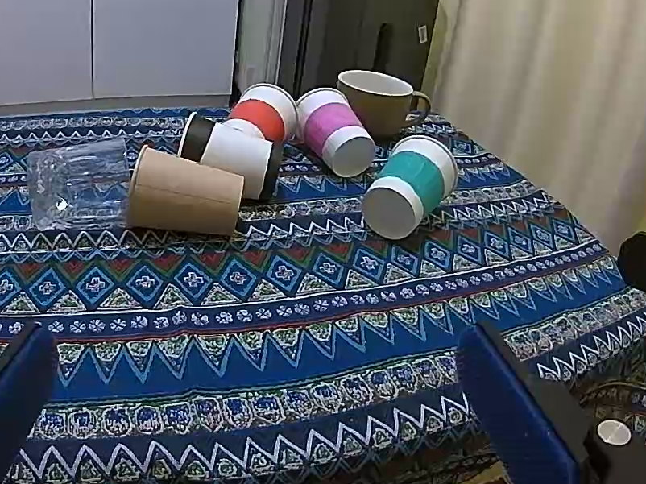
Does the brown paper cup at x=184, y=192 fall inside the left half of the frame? yes
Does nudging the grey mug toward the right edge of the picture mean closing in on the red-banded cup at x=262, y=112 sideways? no
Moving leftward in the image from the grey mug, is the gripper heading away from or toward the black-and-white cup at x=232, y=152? toward
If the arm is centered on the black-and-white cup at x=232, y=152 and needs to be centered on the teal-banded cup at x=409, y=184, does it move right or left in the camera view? right
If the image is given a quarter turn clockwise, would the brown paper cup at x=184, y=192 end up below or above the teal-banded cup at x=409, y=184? above
